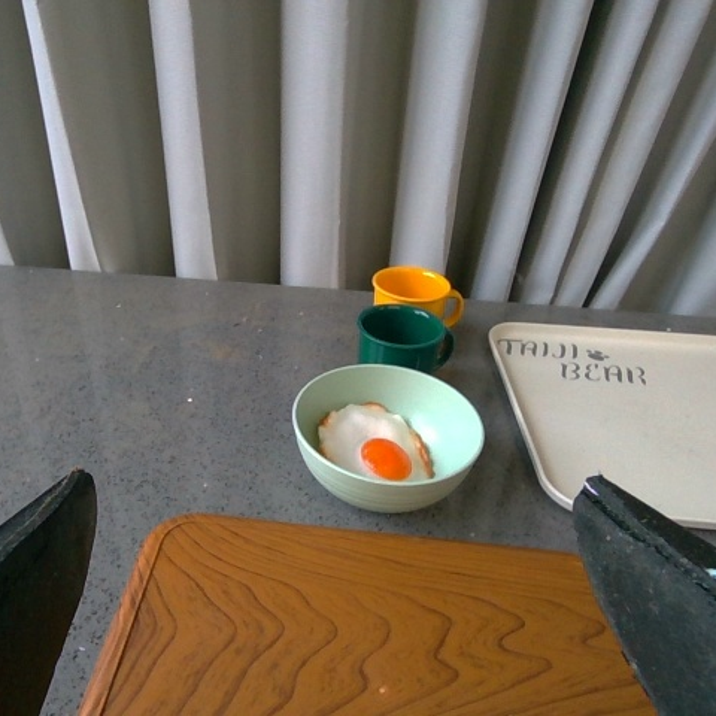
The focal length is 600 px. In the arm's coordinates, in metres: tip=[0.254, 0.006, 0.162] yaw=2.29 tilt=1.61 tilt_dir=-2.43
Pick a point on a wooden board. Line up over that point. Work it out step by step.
Wooden board: at (245, 618)
Where the gripper would land: below the picture
Gap right in the picture ≈ -0.019 m
Gap up in the picture ≈ 0.144 m
Picture right, in the arm's axes = (cos(yaw), sin(yaw)) = (cos(2.29), sin(2.29)) = (-0.659, 0.752)
Picture up, in the arm's axes = (-sin(yaw), cos(yaw)) = (-0.752, -0.659)
Move = gap right × picture right + gap up × picture up = -0.019 × (-0.659, 0.752) + 0.144 × (-0.752, -0.659) = (-0.096, -0.109) m
New position = tip + move = (0.254, 0.006) + (-0.096, -0.109) = (0.158, -0.103) m
Length of the move = √((-0.096)² + (-0.109)²) = 0.145 m
Lined up before moving (within 0.02 m)? 0.145 ≥ 0.02, so no
